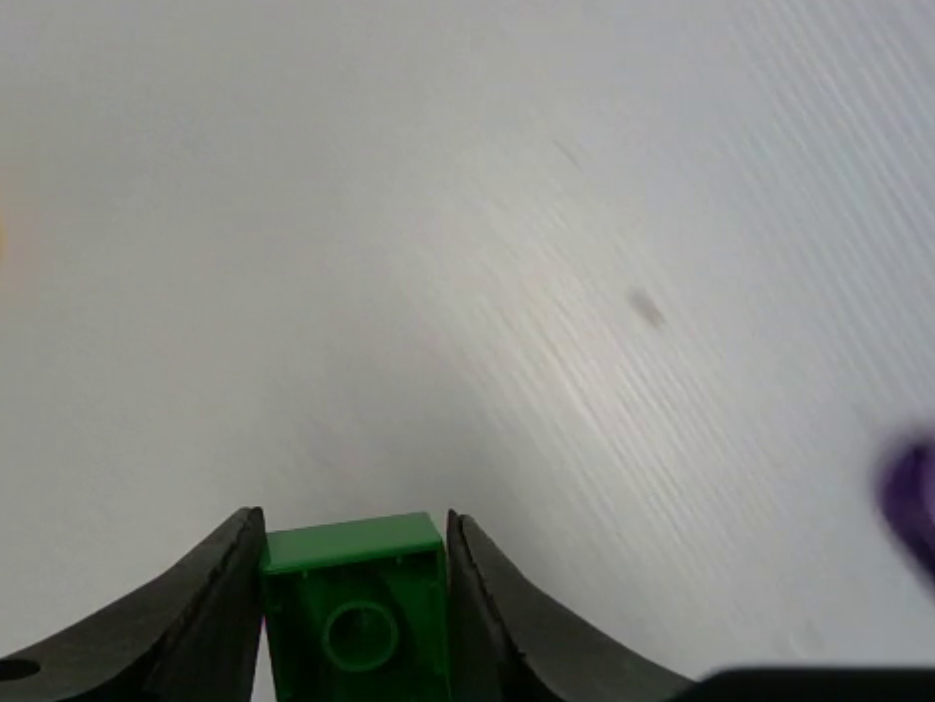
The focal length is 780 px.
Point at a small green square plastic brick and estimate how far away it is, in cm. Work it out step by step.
Location: (357, 639)
Edges: (267, 634), (443, 611)
Apparent span = √((443 - 267)² + (634 - 611)²) = 177 px
Actual span ≈ 3.0 cm
Depth = focal length × actual span / apparent span = 780 × 3.0 / 177 = 13.2 cm
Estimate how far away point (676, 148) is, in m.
0.24
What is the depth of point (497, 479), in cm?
24.8
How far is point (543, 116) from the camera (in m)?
0.24
